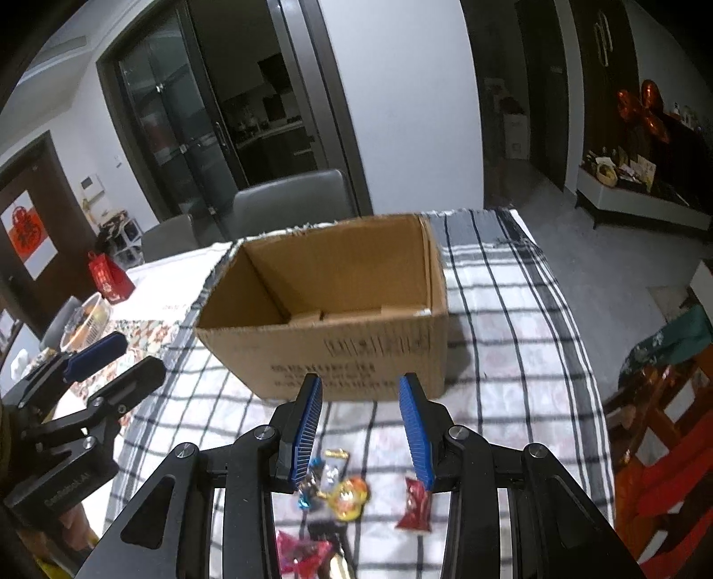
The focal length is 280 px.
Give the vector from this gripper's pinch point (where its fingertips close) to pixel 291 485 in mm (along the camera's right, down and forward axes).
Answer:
(-21, 16, -63)

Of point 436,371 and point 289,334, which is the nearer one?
point 289,334

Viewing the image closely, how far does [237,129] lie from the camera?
2873 millimetres

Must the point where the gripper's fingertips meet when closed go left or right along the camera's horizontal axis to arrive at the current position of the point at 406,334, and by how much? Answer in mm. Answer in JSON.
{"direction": "right", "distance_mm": 32}

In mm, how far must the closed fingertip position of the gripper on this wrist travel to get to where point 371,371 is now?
116

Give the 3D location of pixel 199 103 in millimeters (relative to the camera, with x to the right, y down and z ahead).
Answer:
(-935, -1182, 1053)

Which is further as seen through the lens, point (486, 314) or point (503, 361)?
point (486, 314)

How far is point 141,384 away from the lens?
10.5 centimetres

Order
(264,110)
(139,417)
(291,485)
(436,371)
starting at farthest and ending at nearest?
(264,110), (139,417), (436,371), (291,485)

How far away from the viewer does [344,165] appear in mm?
1328

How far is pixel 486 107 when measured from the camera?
91.92 inches

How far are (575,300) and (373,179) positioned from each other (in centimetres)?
125.0

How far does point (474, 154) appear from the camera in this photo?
108.3 cm

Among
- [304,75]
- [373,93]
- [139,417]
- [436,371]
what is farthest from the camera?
[304,75]

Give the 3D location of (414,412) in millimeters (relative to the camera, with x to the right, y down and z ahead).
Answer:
(19, 38, 93)

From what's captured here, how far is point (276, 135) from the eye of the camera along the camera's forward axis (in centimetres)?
278.1

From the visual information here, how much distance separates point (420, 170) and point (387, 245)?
1100 mm

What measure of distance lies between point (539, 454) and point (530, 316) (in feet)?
1.066

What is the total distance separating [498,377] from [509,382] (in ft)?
0.050

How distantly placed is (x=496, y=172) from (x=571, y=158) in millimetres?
782

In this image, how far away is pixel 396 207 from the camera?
1.379 meters

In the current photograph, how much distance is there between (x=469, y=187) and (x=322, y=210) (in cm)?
93.1

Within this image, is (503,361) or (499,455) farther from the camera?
(503,361)

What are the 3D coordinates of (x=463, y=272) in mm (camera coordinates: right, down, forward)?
(166, -55, 421)

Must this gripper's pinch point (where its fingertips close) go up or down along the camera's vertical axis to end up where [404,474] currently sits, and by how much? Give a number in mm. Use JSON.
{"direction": "down", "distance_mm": 133}

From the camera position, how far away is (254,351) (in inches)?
9.29

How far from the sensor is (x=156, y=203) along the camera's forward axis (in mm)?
1508
